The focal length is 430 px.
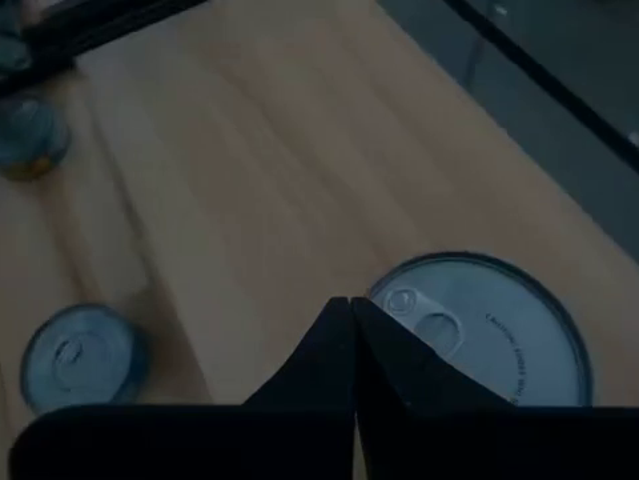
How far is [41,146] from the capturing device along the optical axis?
0.411 metres

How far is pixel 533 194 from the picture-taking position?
22.5 cm

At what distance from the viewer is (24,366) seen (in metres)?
0.312

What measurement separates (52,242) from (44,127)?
0.119 m

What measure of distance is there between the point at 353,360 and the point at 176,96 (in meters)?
0.239

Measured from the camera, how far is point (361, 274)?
0.208 m

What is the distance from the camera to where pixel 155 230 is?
0.729 feet

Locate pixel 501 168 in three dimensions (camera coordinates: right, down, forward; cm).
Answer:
(9.7, -3.8, 23.3)

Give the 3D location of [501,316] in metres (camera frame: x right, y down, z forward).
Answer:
(0.069, 0.029, 0.166)

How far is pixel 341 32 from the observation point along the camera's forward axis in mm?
284

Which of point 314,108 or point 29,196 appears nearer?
point 314,108

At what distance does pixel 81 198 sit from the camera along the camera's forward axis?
1.353 ft

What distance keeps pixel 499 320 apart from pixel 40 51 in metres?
0.569

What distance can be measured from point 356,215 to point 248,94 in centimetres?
10.6

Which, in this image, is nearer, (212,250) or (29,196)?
(212,250)

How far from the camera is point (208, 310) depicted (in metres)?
0.202

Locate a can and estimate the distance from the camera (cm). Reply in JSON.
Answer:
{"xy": [485, 332], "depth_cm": 16.4}

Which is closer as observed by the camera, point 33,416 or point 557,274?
point 557,274
